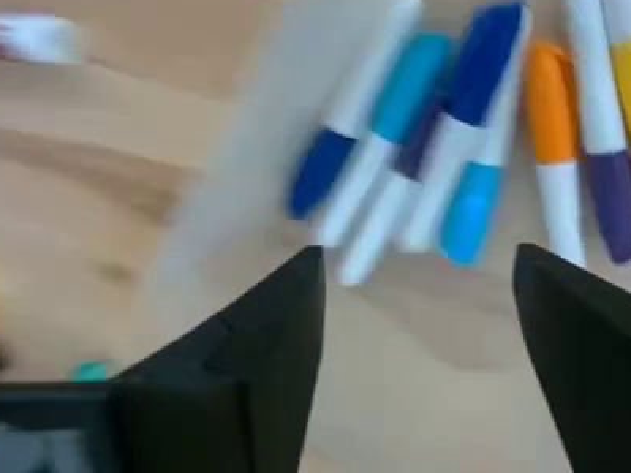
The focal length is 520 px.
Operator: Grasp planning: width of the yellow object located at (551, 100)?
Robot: Approximately 1.5 centimetres.
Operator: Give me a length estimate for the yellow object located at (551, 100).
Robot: Approximately 3.6 centimetres.
